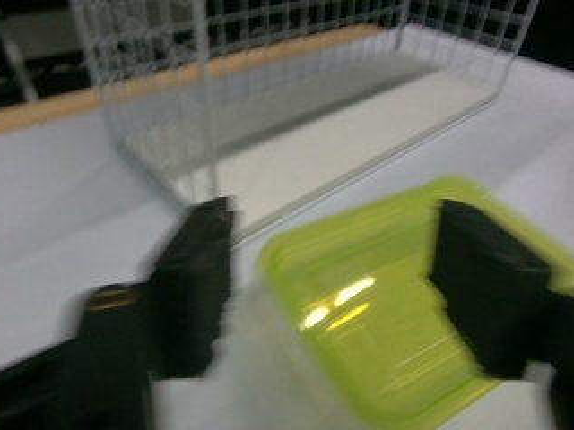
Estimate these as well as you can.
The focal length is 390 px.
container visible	yes
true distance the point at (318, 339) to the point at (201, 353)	145 mm
